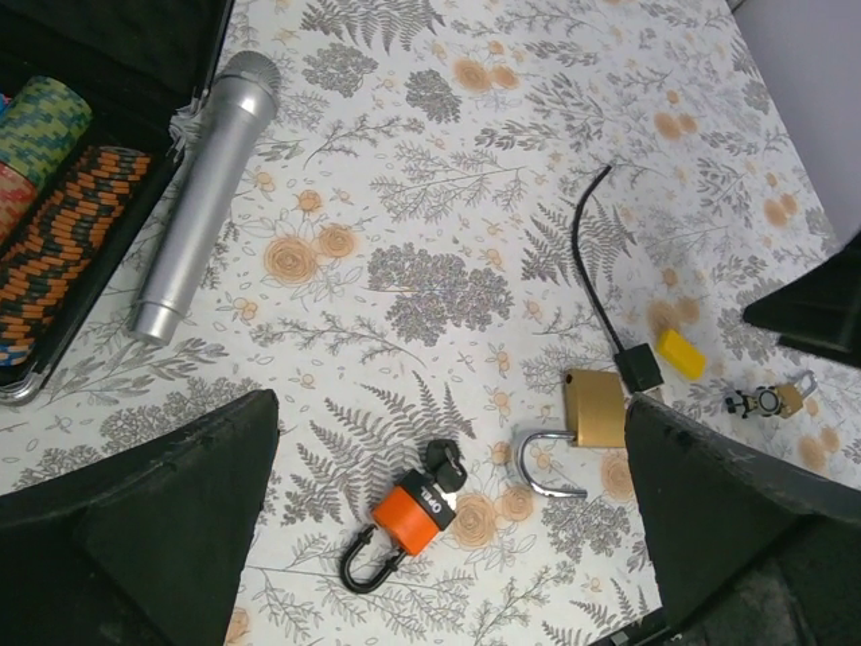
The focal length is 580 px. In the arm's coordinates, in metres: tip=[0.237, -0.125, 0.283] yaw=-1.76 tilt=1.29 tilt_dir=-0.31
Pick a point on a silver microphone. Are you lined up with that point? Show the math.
Silver microphone: pixel (240, 111)
Going straight down, the gripper lands at: (279, 502)
Gap right in the picture ≈ -0.066 m
Gap up in the picture ≈ 0.267 m
Picture right, in the arm's axes = (cos(yaw), sin(yaw)) = (cos(-1.76), sin(-1.76)) = (-0.188, -0.982)
Picture up, in the arm's axes = (-sin(yaw), cos(yaw)) = (0.982, -0.188)
Move = gap right · picture right + gap up · picture up = -0.066 · (-0.188, -0.982) + 0.267 · (0.982, -0.188) = (0.275, 0.015) m
New position = tip + move = (0.237, -0.125) + (0.275, 0.015) = (0.512, -0.110) m
Distance to move = √(0.275² + 0.015²) = 0.275 m
Lined up (within 0.02 m)? 0.275 ≥ 0.02, so no
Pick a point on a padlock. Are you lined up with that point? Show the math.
Padlock: pixel (592, 389)
Going straight down, the gripper lands at: (279, 502)
Gap right in the picture ≈ 0.245 m
Gap up in the picture ≈ 0.103 m
Picture right, in the arm's axes = (cos(yaw), sin(yaw)) = (cos(-1.76), sin(-1.76)) = (-0.188, -0.982)
Picture up, in the arm's axes = (-sin(yaw), cos(yaw)) = (0.982, -0.188)
Move = gap right · picture right + gap up · picture up = 0.245 · (-0.188, -0.982) + 0.103 · (0.982, -0.188) = (0.055, -0.260) m
New position = tip + move = (0.237, -0.125) + (0.055, -0.260) = (0.292, -0.385) m
Distance to move = √(0.055² + (-0.260)²) = 0.266 m
Lined up (within 0.02 m)? 0.266 ≥ 0.02, so no
